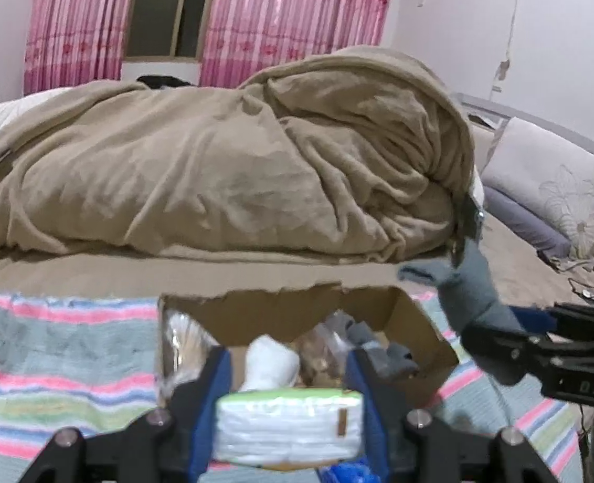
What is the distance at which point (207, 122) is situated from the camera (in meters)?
0.557

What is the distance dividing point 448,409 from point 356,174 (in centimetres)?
39.0

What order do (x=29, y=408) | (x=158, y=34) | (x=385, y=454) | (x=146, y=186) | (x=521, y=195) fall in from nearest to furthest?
(x=385, y=454) → (x=29, y=408) → (x=146, y=186) → (x=521, y=195) → (x=158, y=34)

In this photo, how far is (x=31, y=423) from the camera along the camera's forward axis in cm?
17.2

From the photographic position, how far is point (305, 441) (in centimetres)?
8.4

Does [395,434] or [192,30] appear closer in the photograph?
[395,434]

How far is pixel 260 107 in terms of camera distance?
63.3 cm

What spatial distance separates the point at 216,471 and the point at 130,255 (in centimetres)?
35.7

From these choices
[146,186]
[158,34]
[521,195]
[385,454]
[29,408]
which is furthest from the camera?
[158,34]

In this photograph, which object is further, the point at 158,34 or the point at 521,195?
the point at 158,34

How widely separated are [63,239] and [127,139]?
191 millimetres

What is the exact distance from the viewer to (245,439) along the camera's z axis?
0.084 meters

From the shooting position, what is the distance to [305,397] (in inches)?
3.61

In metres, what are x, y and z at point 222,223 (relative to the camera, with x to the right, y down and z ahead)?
(-0.110, -0.028, 0.472)

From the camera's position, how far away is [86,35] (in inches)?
70.41

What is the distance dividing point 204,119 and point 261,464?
596mm

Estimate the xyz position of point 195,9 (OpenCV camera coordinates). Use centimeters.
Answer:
(-83.6, -205.0, 215.7)

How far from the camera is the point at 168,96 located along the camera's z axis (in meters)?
0.608

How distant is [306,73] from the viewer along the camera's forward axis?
554 mm

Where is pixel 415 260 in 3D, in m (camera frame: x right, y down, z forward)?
(0.252, 0.036, 0.650)

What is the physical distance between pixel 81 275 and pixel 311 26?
9.233 feet

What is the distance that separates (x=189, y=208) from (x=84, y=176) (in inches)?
6.69
